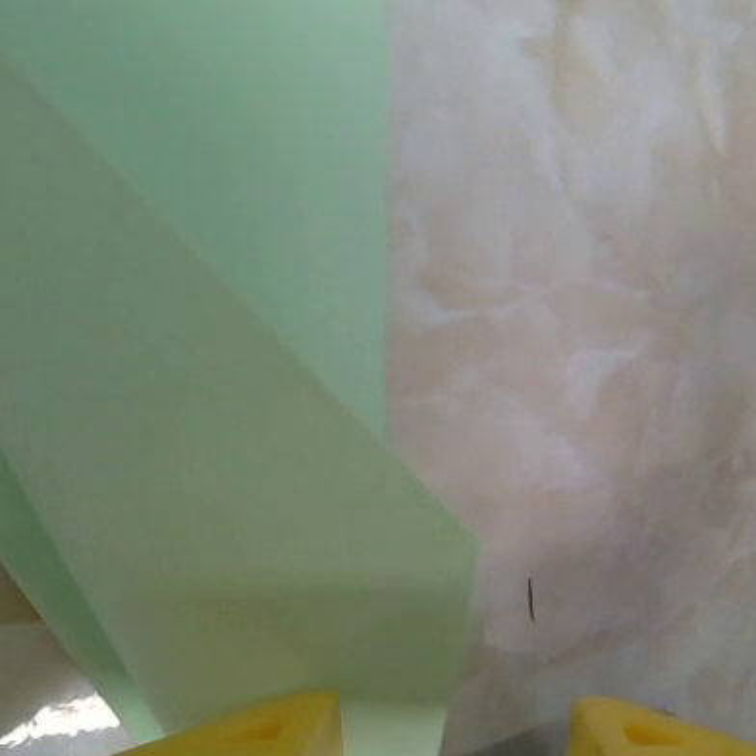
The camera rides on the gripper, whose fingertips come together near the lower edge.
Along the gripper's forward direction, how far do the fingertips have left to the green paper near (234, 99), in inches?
1.3

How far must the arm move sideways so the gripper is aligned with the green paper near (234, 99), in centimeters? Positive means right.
-2.8

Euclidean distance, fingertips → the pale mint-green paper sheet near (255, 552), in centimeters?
3.4

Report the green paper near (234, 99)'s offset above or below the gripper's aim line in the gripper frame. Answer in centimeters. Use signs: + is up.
7.0

